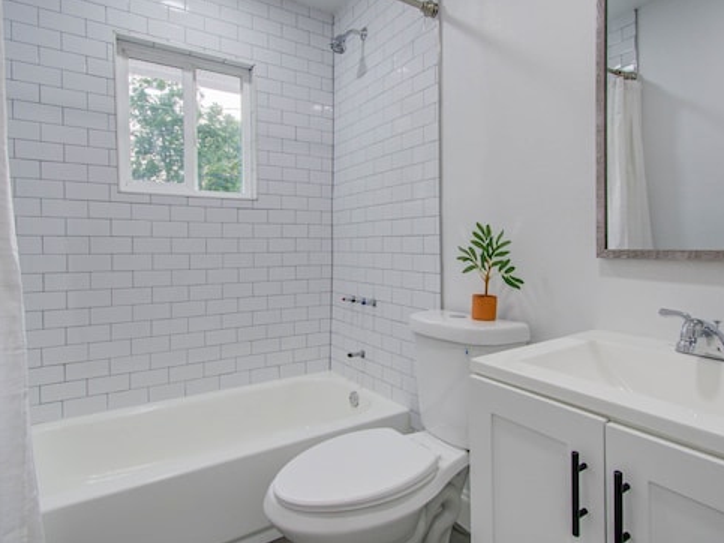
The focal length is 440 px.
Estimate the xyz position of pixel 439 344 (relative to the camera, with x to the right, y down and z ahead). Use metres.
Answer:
(0.29, 0.26, 1.57)

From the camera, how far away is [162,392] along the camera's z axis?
2.42 metres

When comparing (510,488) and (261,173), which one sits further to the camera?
(261,173)

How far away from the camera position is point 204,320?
252 centimetres

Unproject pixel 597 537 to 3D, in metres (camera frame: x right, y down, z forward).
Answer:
(0.45, 0.50, 0.79)

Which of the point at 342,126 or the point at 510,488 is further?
the point at 342,126

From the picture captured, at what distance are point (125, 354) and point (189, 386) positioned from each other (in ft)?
1.20

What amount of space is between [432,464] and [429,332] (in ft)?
1.45

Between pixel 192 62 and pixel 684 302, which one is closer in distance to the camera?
pixel 684 302

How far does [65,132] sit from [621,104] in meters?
2.35

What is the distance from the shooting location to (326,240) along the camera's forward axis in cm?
288

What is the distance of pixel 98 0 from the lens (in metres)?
2.24

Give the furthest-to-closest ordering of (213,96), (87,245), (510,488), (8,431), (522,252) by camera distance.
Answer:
(213,96)
(87,245)
(522,252)
(8,431)
(510,488)

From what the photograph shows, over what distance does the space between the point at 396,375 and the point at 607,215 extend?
1.31 metres

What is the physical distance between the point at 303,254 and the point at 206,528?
1574 millimetres

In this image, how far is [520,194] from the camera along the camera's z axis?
1603mm

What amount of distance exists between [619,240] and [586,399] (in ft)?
2.17

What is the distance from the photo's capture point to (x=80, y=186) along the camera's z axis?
222 cm

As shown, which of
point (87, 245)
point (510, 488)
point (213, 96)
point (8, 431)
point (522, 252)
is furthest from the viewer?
point (213, 96)

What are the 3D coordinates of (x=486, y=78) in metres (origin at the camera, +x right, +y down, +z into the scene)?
(0.50, -0.77, 1.75)

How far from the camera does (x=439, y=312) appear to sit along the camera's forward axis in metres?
1.80

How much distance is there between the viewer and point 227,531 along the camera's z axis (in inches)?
67.7

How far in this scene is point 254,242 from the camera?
265cm
